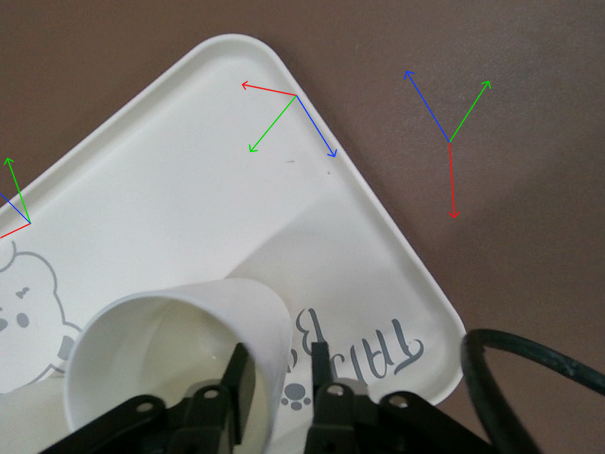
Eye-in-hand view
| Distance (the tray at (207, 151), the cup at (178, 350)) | 10.7 centimetres |
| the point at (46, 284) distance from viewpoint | 22.1 centimetres |
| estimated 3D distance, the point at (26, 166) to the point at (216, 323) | 15.3 centimetres |
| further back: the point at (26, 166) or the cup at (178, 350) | The point at (26, 166) |
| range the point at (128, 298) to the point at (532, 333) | 18.9 centimetres |
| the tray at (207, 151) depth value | 20.3 centimetres |
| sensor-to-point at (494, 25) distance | 18.2 centimetres |
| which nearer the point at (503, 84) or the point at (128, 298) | The point at (128, 298) |
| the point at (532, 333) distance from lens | 18.2 centimetres |
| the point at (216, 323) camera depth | 20.1 centimetres |
